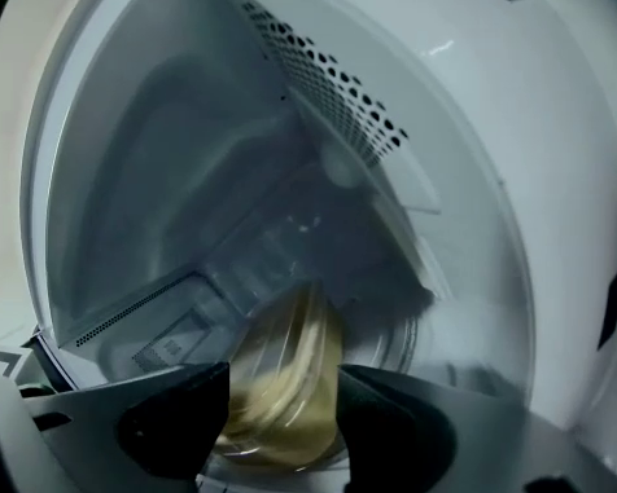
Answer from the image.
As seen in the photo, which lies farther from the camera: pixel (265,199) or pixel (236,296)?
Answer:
pixel (236,296)
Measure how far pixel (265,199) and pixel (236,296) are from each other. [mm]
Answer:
187
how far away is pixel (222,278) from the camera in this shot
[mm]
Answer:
336
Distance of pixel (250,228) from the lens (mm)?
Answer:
303
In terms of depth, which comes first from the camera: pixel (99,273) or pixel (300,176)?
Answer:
pixel (99,273)
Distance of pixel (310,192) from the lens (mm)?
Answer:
269
